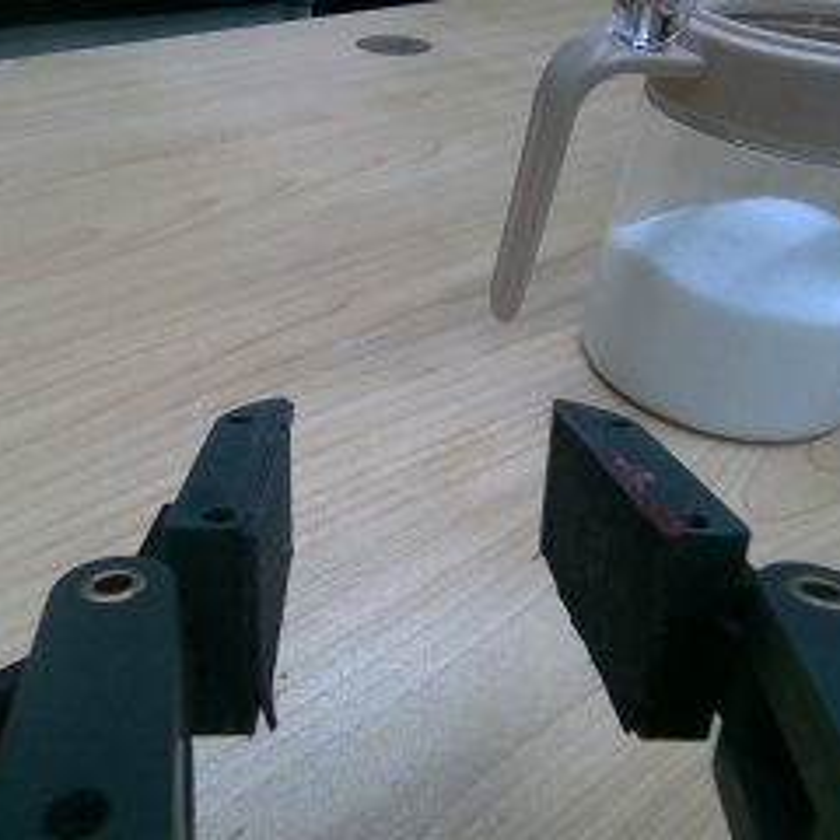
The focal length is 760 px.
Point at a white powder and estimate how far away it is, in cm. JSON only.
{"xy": [747, 320], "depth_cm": 18.0}
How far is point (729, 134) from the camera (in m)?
0.161
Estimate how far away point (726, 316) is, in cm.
18.2
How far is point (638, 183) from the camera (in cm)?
18.9
